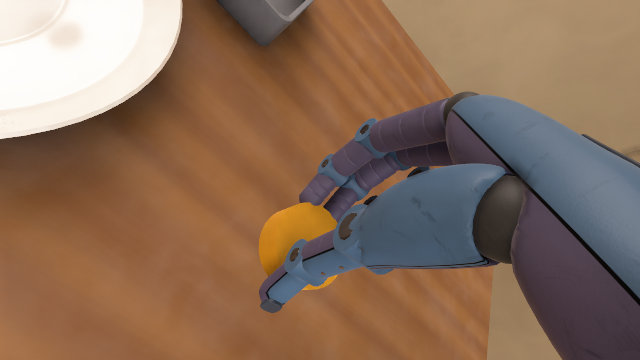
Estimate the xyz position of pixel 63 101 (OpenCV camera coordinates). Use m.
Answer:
(-0.151, -0.046, 0.196)

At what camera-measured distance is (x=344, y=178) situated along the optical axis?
19.1 centimetres

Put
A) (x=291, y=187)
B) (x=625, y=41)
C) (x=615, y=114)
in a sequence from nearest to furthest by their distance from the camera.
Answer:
(x=291, y=187) < (x=625, y=41) < (x=615, y=114)

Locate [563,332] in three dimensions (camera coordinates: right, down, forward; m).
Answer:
(0.045, 0.028, 0.062)

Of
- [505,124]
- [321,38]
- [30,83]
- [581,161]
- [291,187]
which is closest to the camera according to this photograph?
[581,161]

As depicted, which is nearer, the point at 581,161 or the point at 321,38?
the point at 581,161

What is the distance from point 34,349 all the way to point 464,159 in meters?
0.22

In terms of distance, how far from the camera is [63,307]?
18.2 cm

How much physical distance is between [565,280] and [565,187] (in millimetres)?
20

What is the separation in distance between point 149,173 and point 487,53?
1.87 metres

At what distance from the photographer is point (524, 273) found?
0.07m

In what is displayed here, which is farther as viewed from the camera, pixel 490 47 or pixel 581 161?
pixel 490 47

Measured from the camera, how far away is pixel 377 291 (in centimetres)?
33.2

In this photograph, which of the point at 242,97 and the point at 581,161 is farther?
the point at 242,97

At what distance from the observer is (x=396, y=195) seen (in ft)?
0.33

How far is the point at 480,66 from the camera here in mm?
1749

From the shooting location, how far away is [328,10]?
1.404ft

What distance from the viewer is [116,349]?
0.19 metres

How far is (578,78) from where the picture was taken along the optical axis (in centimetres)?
161.2

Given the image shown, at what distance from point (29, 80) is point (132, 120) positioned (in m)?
0.06

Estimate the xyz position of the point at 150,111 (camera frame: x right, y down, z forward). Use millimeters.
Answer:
(-125, -51, 245)

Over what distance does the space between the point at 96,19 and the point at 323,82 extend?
0.22m

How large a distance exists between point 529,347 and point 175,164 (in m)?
1.79
